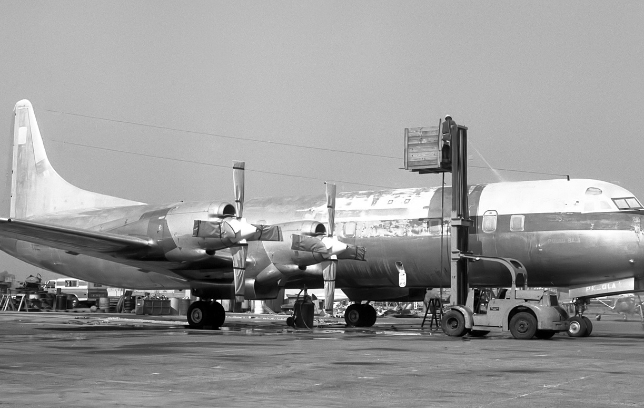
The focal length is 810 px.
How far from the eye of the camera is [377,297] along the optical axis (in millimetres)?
29248

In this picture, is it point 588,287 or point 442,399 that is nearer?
point 442,399

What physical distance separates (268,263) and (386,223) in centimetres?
409

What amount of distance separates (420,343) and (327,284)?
746 centimetres

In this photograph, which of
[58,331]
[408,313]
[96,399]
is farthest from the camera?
[408,313]

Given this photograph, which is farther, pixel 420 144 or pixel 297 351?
pixel 420 144

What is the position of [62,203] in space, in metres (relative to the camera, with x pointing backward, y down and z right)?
(-31.41, -0.03, -10.22)

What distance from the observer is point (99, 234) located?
2333 centimetres

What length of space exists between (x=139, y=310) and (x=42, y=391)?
1683 inches

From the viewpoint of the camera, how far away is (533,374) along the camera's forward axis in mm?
11540

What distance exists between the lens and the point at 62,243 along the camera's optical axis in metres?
24.7

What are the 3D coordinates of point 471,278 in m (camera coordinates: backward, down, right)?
(-25.14, 2.30, 4.61)

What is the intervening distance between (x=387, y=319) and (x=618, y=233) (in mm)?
24976

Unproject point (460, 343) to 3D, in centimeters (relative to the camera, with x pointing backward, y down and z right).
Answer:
(-1851, 320, 316)

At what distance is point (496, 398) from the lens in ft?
29.3

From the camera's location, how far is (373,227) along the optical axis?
2638 cm

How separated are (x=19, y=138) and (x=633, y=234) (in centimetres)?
2404

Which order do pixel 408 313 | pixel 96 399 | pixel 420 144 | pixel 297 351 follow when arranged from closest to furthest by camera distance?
pixel 96 399 < pixel 297 351 < pixel 420 144 < pixel 408 313

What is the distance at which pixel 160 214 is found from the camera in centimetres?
2494

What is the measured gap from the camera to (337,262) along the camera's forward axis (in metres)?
26.6

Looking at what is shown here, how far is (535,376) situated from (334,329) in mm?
16397

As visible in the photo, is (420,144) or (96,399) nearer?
(96,399)

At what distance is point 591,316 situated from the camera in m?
55.0
